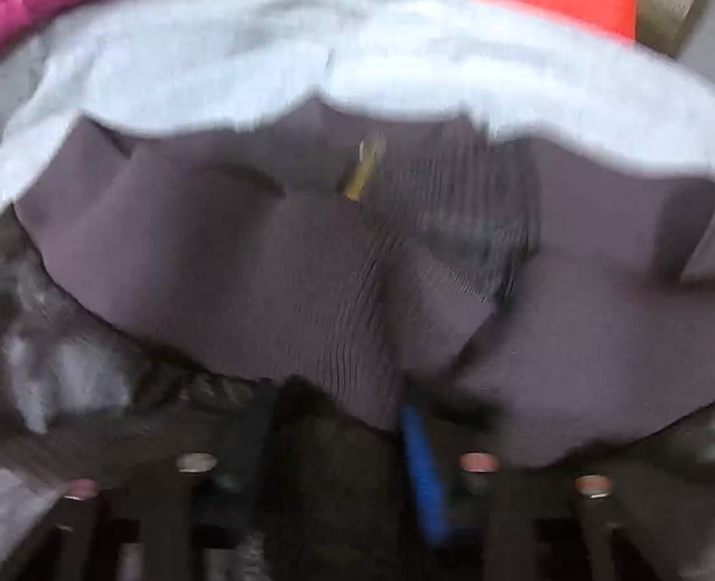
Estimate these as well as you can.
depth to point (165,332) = 0.138m
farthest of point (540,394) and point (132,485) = point (540,394)
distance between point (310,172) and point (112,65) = 0.240m
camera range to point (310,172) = 0.187m
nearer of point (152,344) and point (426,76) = point (152,344)
